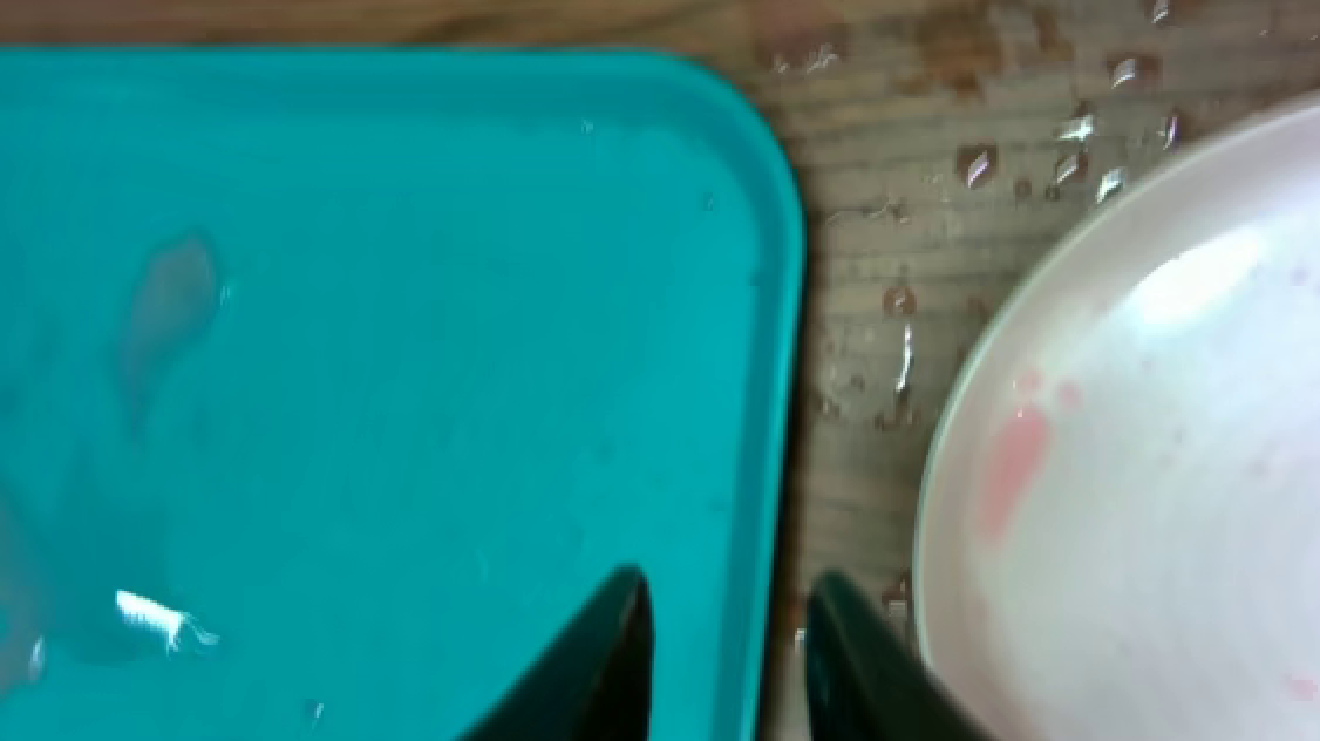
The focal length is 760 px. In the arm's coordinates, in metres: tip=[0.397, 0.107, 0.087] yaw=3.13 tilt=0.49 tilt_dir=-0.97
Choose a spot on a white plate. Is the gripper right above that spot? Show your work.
White plate: pixel (1196, 547)
Going straight down, the gripper lands at: (839, 463)
Gap right in the image: about 0.075 m
Gap up in the image: about -0.011 m
Image right, in the arm's axes = (cos(yaw), sin(yaw)) = (cos(3.13), sin(3.13)) = (-1.000, 0.012)
Image up, in the arm's axes = (-sin(yaw), cos(yaw)) = (-0.012, -1.000)
Move = gap right * image right + gap up * image up = 0.075 * (-1.000, 0.012) + (-0.011) * (-0.012, -1.000) = (-0.075, 0.012) m
Target = tip + move = (0.397, 0.107) + (-0.075, 0.012) = (0.322, 0.119) m
Distance to move = sqrt((-0.075)^2 + 0.012^2) = 0.076 m
Lined up (within 0.02 m)? 0.076 >= 0.02, so no
